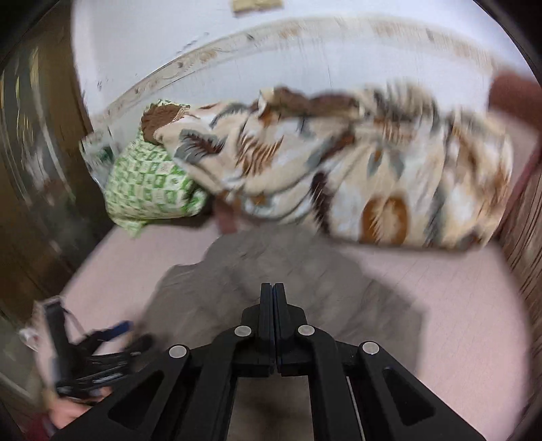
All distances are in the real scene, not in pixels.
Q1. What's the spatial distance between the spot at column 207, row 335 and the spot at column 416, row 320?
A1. Roughly 30.5 centimeters.

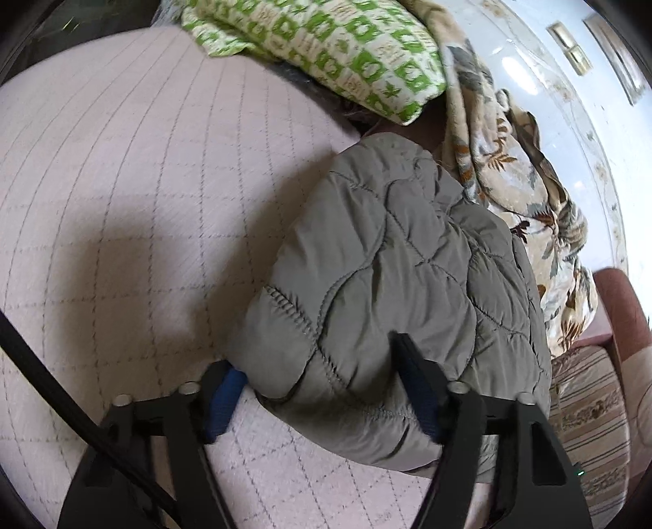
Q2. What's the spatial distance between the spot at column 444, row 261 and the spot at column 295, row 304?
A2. Roughly 11.5 centimeters.

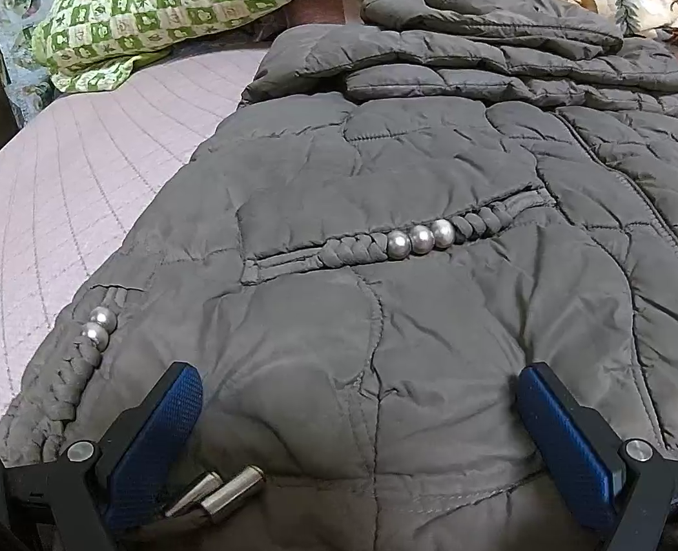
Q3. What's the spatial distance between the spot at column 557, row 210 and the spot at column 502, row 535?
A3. Roughly 13.2 centimeters.

